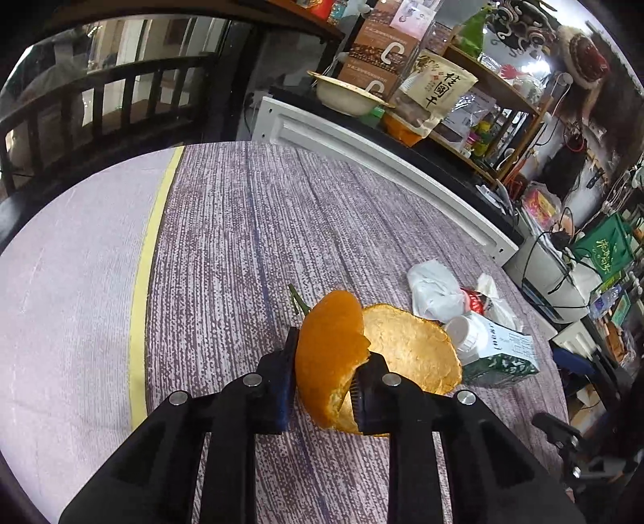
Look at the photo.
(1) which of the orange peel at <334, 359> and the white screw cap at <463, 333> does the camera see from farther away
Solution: The white screw cap
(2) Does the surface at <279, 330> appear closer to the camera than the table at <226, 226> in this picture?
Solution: Yes
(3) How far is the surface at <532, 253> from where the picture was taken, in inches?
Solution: ~18.7 inches
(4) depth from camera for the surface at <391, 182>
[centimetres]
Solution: ~39.1 centimetres
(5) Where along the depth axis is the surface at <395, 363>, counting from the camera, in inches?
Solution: ~4.8 inches
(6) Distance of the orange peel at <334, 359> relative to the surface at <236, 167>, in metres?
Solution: ~0.259 metres
